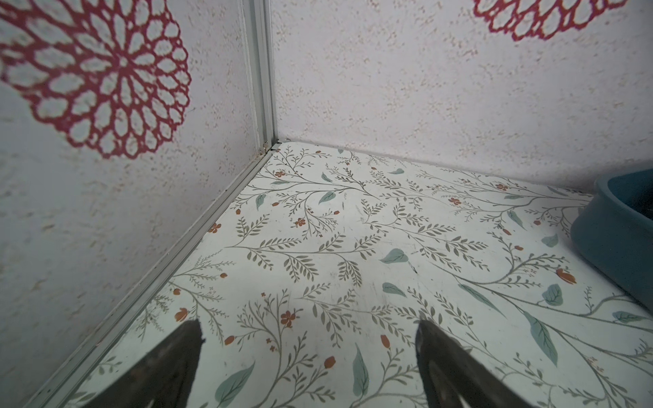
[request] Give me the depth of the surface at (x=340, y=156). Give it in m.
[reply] 0.409
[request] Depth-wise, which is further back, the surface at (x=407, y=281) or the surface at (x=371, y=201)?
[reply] surface at (x=371, y=201)
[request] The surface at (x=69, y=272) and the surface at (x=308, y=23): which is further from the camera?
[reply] surface at (x=308, y=23)
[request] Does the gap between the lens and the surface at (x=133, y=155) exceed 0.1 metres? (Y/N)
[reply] Y
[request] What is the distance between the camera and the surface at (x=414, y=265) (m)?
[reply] 0.244
